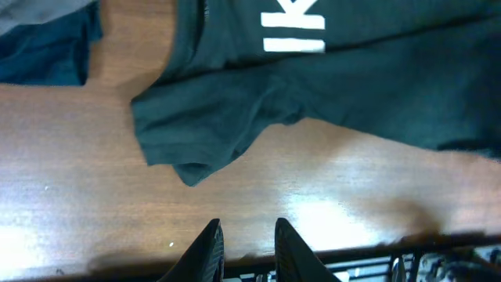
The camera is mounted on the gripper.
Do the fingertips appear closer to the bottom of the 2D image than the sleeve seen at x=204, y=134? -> yes
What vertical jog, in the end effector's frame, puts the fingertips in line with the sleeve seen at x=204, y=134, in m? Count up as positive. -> -0.044
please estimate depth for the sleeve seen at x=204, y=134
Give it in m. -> 0.279
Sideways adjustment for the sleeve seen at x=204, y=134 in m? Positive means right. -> -0.051
